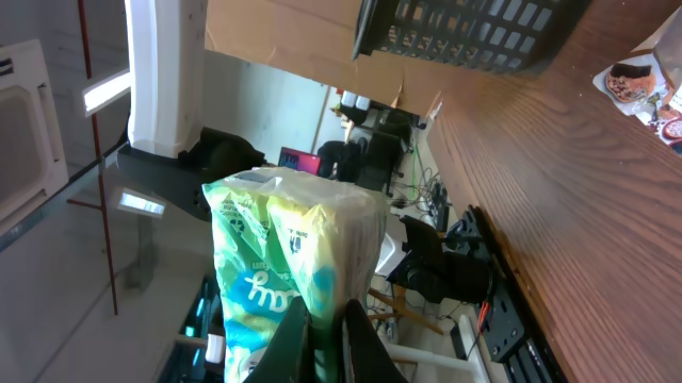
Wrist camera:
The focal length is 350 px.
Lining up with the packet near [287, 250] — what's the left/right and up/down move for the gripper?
For a straight-on approach to the packet near [287, 250], shift the end effector 1.2 cm left and 2.2 cm up.
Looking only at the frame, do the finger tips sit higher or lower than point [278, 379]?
In the frame, the finger tips appear higher than point [278, 379].
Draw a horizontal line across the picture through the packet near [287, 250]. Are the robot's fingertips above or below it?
The robot's fingertips appear below the packet near [287, 250] in the picture.
